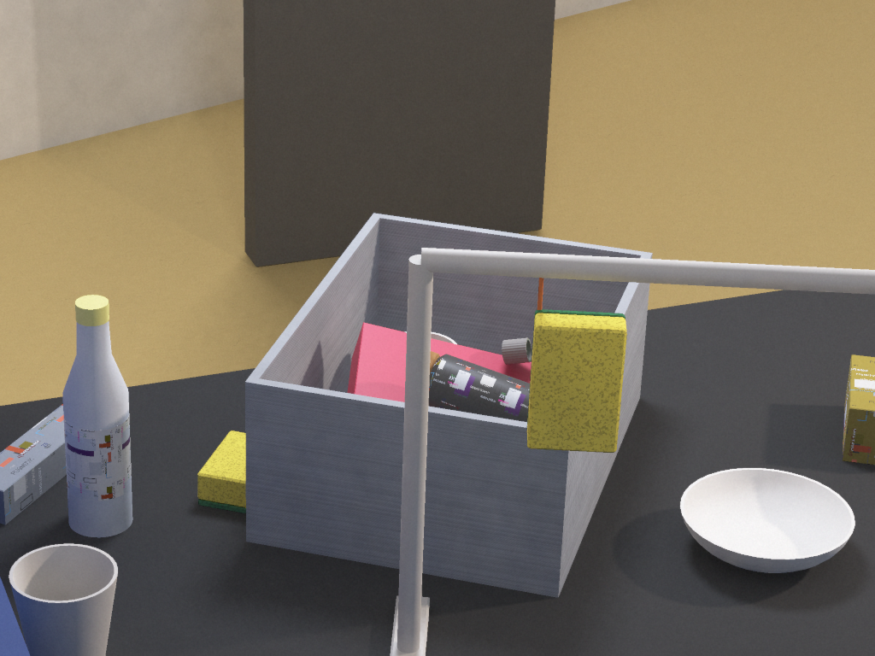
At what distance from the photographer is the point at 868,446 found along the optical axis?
2221 millimetres

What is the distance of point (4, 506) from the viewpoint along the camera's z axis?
6.766 ft

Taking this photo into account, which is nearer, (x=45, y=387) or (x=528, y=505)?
(x=528, y=505)

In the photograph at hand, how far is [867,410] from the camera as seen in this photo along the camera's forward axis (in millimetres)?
2203

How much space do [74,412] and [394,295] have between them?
46.6 cm

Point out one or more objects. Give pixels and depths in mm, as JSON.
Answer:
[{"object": "bottle", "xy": [96, 429], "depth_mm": 2006}, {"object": "sponge", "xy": [576, 380], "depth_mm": 1738}]

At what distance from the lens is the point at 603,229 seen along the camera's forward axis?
4550 mm

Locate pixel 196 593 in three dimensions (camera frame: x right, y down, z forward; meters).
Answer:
(-0.218, 0.239, 1.981)

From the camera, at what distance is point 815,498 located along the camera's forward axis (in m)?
2.113

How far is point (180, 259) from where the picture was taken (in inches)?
171.29

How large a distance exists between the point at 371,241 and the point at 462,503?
0.417m

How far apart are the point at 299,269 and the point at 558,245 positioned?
2.088m

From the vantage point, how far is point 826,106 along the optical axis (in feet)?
17.178

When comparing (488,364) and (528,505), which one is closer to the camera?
(528,505)

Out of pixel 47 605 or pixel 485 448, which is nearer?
pixel 47 605

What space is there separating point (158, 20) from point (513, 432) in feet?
10.346

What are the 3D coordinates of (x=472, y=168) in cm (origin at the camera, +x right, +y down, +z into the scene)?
(6.9, -32.0, 440.7)

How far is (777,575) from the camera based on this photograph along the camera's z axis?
6.693ft
